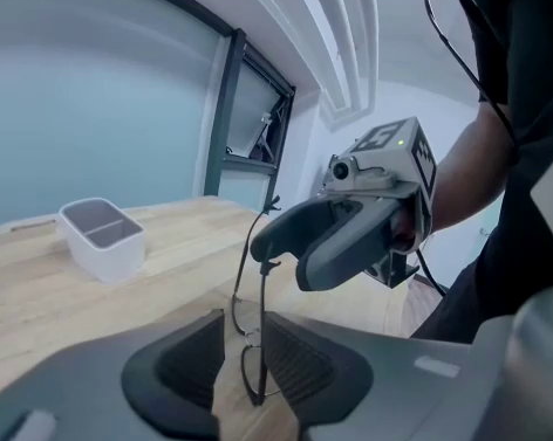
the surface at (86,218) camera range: 195 mm
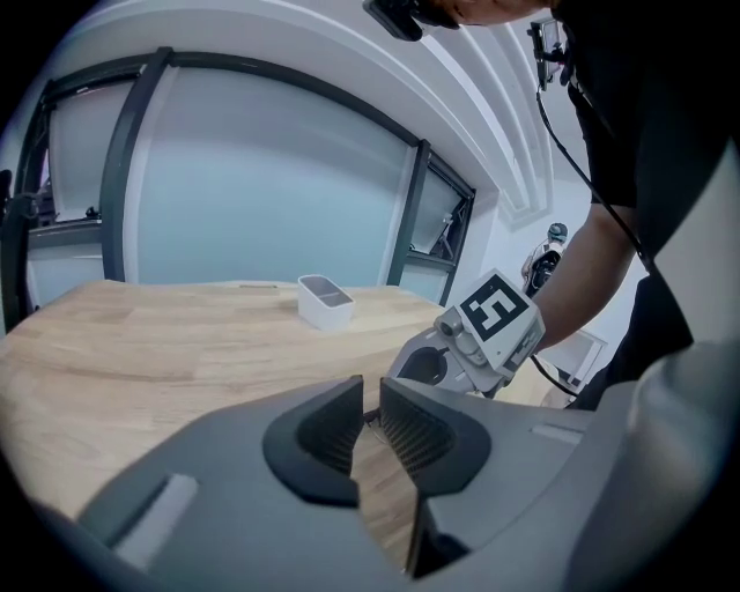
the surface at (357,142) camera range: 892 mm
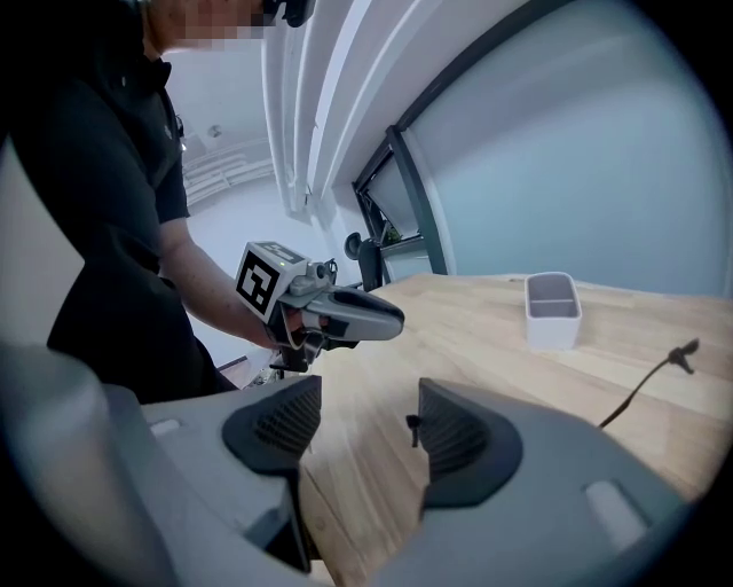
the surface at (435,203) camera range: 1120 mm
